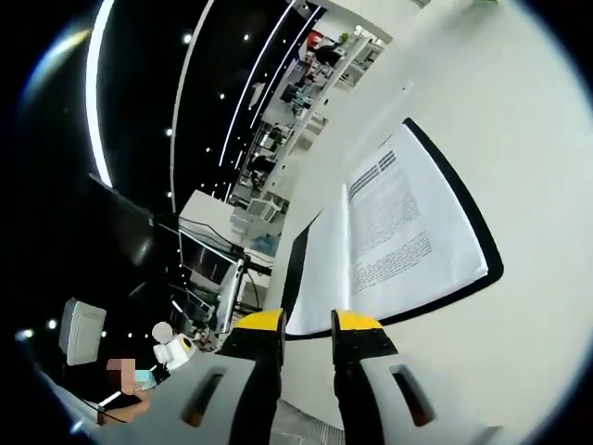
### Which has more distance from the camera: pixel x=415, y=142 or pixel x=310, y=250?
pixel x=310, y=250

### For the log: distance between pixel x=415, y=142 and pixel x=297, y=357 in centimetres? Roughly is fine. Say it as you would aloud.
forty-two centimetres

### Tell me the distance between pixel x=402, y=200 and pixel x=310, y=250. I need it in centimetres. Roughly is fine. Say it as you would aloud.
twenty-eight centimetres

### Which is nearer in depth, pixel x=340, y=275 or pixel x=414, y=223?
pixel x=414, y=223

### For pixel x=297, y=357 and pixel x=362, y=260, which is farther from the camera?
pixel x=297, y=357

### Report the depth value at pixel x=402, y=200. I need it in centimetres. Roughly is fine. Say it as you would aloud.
twenty-three centimetres

